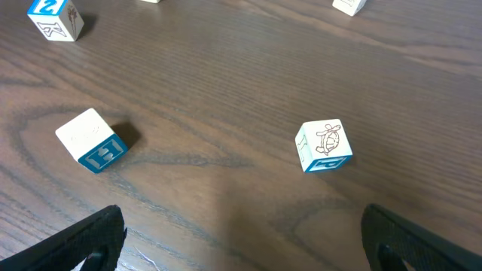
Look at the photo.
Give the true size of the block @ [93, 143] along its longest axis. roughly 4 centimetres
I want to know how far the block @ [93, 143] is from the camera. roughly 17 centimetres
